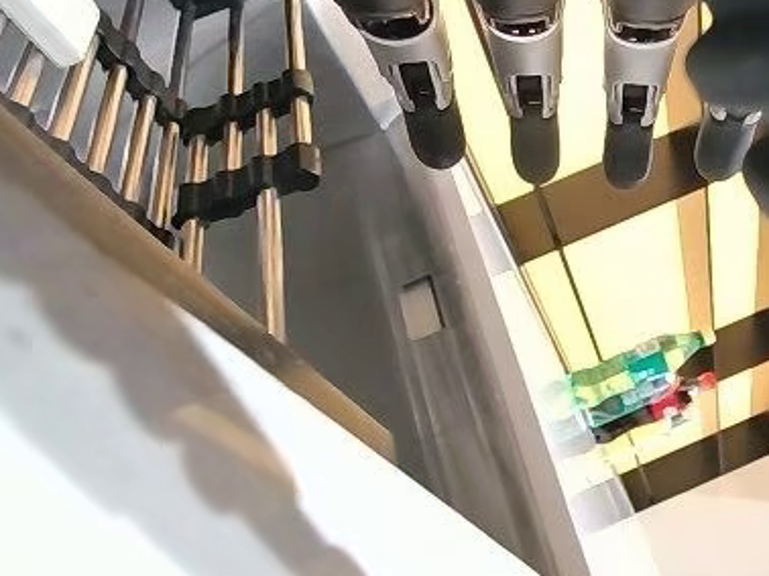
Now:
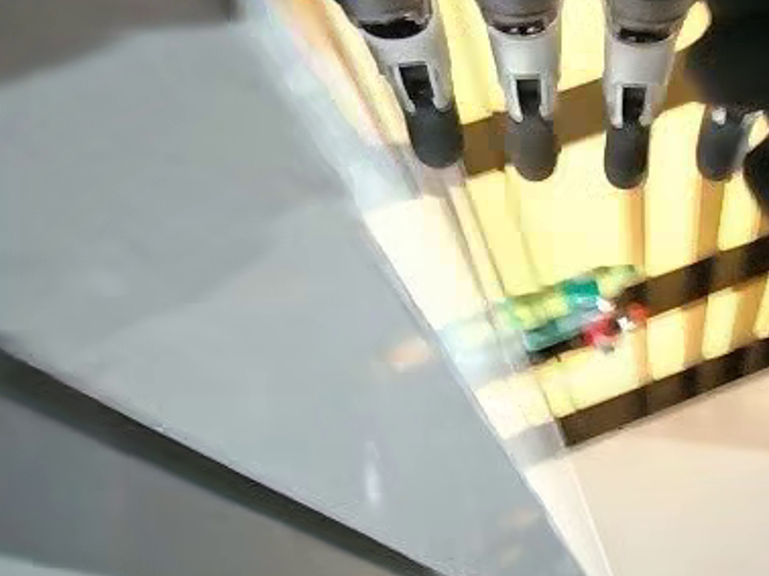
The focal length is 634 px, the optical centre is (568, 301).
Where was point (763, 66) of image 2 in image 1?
on the gripper
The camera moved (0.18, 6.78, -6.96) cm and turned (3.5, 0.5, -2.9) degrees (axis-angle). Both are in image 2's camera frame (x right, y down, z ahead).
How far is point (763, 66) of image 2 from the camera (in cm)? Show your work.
Match in image 1: it moves with the camera, so can't triangulate
Depth by eye ≈ 6.3 cm
